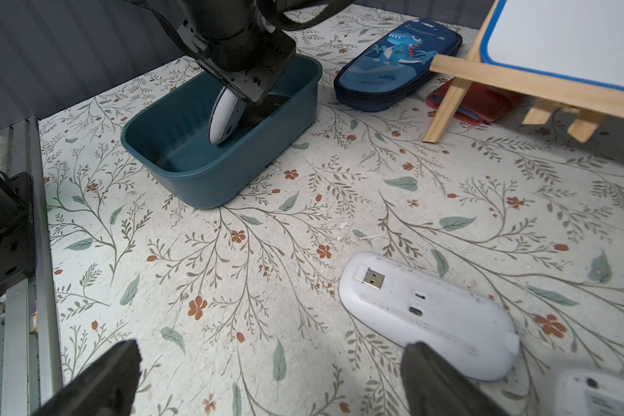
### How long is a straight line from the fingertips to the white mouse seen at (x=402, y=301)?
It measures 135 mm.

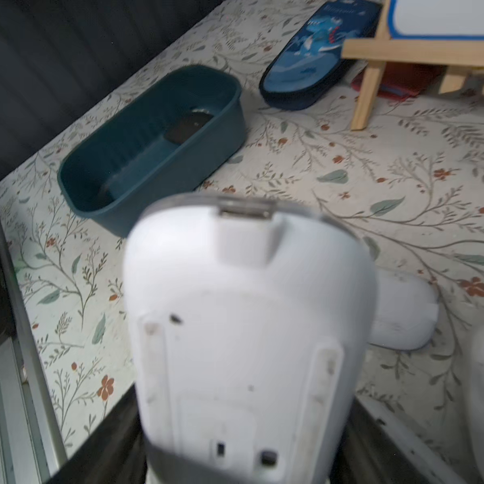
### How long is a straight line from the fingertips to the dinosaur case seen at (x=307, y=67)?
It measures 366 mm.

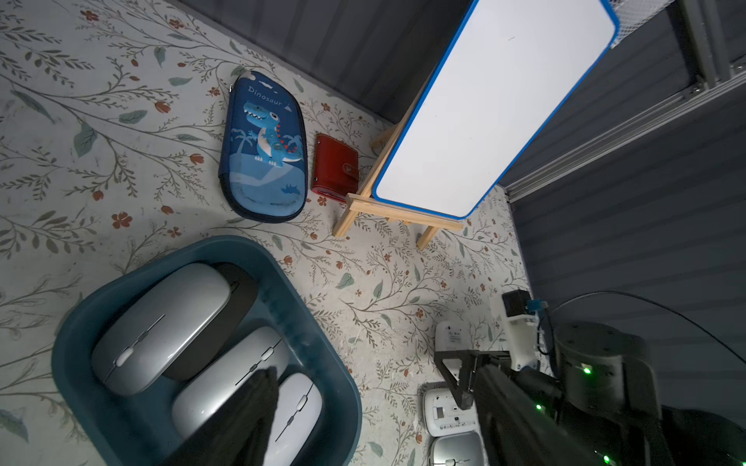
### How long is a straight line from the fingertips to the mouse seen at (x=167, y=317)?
It measures 218 mm.

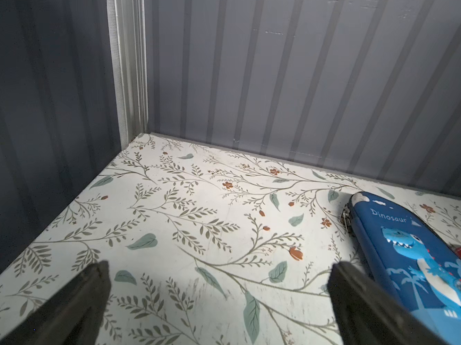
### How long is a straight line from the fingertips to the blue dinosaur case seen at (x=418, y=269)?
It measures 250 mm.

